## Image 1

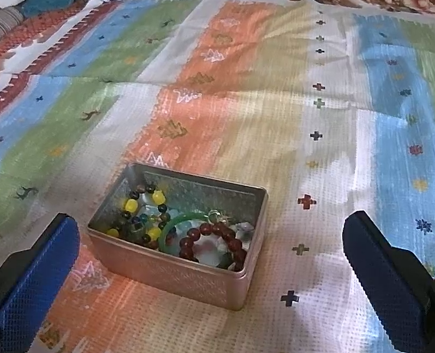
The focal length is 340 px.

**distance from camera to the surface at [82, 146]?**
427 mm from the camera.

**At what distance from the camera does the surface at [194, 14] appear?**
About 688 mm.

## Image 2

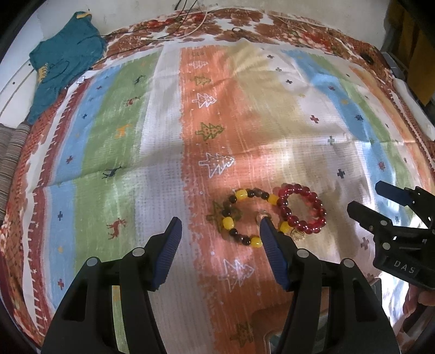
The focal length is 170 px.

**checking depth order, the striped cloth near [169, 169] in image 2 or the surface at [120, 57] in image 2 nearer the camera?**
The striped cloth near [169, 169] in image 2 is nearer.

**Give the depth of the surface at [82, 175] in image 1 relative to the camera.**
Its depth is about 393 mm.

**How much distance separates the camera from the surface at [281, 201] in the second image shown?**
Looks like 193 mm.

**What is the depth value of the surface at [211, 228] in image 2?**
It's about 182 mm away.

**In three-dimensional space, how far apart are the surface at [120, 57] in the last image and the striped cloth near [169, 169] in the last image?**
Straight line: 516 mm.

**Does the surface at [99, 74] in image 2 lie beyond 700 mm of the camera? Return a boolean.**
False

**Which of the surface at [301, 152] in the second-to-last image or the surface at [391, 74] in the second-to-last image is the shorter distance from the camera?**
The closer one is the surface at [301, 152] in the second-to-last image.

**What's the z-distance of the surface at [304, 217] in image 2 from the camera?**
About 190 mm from the camera.

